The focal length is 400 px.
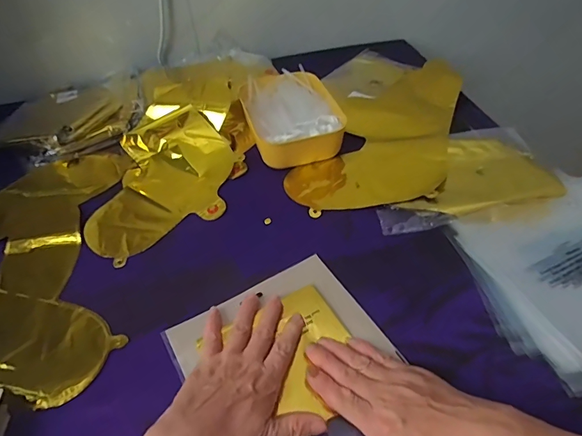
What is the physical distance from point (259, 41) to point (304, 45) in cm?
13.8

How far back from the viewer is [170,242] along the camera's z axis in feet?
1.735

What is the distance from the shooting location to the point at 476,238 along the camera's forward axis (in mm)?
466

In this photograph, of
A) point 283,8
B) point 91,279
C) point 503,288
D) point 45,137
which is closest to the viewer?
point 503,288

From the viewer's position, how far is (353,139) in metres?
0.633

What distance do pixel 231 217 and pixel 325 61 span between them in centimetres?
67.9

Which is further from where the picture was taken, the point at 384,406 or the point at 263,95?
the point at 263,95

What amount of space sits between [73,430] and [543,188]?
586mm

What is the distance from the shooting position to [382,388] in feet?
1.184

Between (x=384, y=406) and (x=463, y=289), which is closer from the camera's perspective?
(x=384, y=406)

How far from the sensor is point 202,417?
12.84 inches

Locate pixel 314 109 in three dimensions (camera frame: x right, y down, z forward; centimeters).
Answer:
(3.8, -17.3, 63.5)

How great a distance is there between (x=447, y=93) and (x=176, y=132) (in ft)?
1.517

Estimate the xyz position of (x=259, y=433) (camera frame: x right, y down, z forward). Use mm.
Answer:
(-26, 181, 335)

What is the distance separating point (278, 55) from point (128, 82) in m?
0.489

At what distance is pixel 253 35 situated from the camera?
1.112 meters

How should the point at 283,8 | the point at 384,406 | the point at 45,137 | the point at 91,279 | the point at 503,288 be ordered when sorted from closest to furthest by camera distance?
the point at 384,406, the point at 503,288, the point at 91,279, the point at 45,137, the point at 283,8

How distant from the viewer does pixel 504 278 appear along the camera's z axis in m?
0.434

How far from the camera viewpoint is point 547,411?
0.381 meters

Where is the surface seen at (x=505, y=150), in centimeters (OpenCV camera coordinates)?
(30.2, -9.5, 56.3)

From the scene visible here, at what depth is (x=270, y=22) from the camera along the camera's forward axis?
42.07 inches

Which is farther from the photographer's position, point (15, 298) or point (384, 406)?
point (15, 298)

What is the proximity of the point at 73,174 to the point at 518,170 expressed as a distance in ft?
2.142
